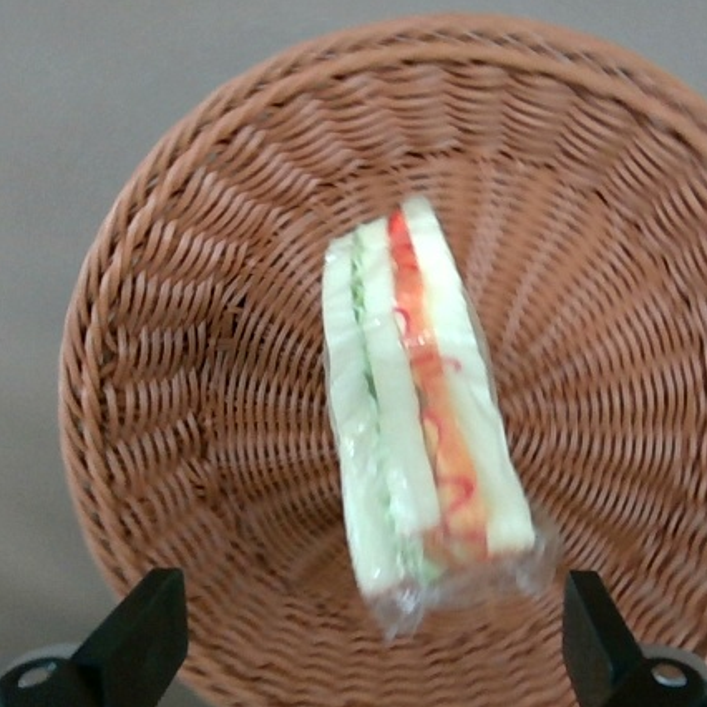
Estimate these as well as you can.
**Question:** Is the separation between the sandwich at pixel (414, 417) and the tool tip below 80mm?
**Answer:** yes

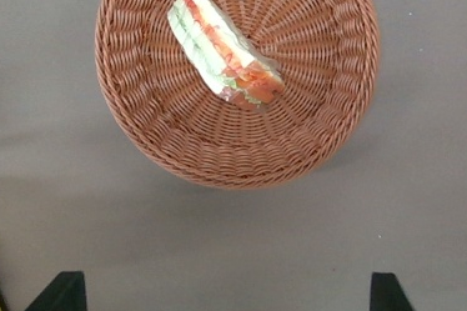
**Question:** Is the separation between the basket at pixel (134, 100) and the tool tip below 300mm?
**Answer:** no

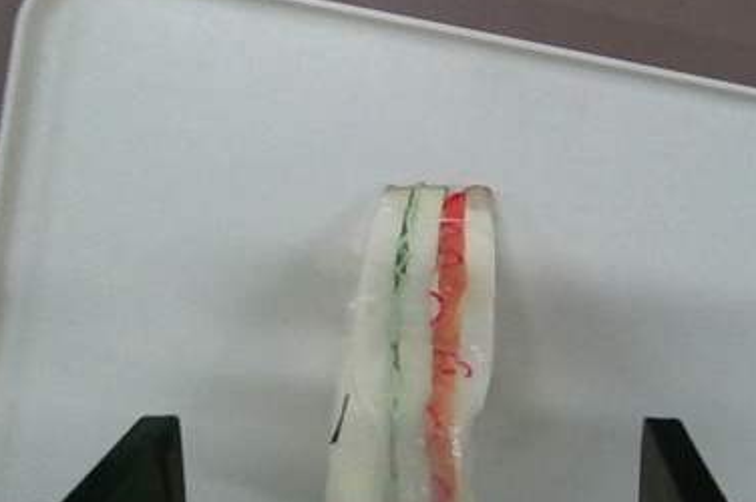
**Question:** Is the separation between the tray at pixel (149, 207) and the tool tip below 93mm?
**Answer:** no

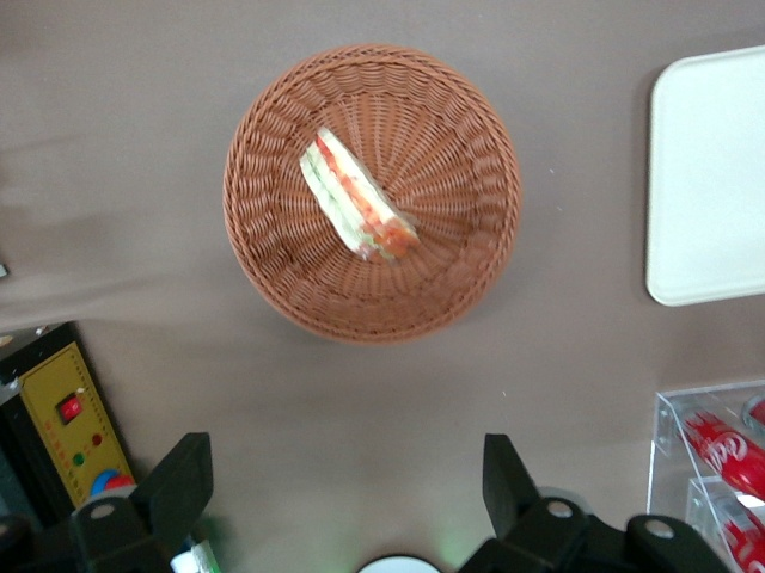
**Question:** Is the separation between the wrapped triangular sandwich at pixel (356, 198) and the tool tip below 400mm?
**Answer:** yes

